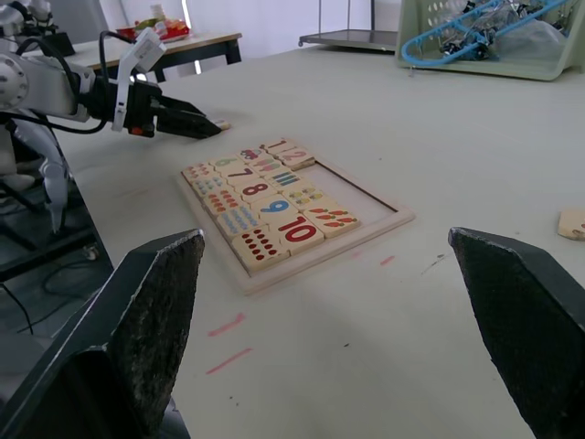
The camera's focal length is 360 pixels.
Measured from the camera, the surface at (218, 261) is 24 cm away.
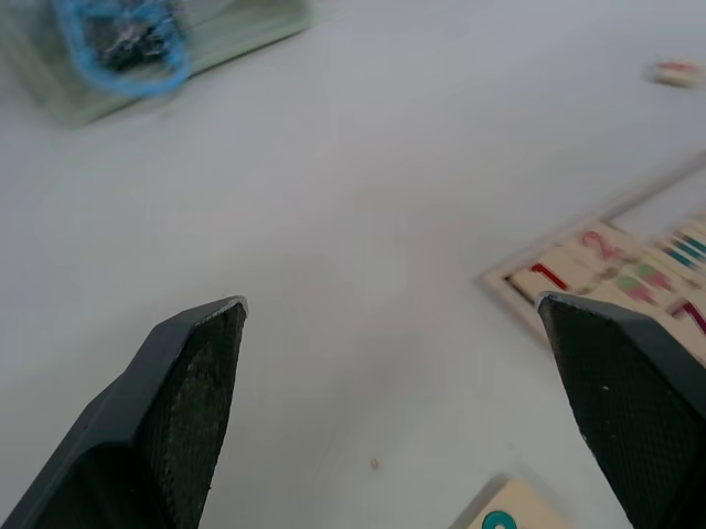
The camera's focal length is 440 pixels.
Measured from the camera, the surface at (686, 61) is 35 cm away.
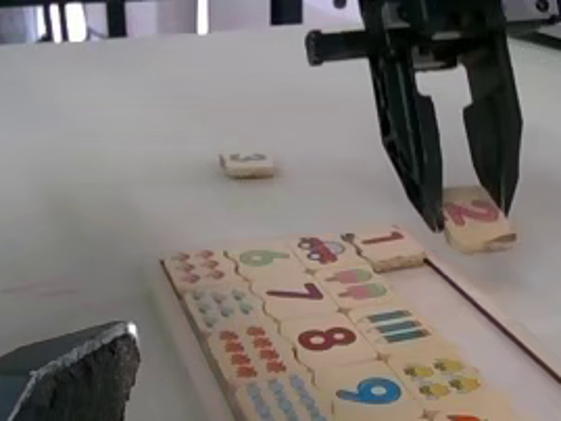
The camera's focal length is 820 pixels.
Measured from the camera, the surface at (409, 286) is 34 cm away.
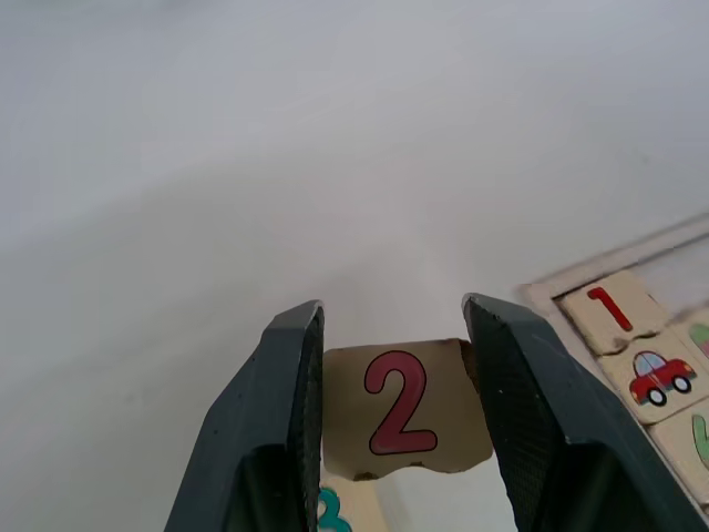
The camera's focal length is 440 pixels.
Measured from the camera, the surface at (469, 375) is 9 cm away.
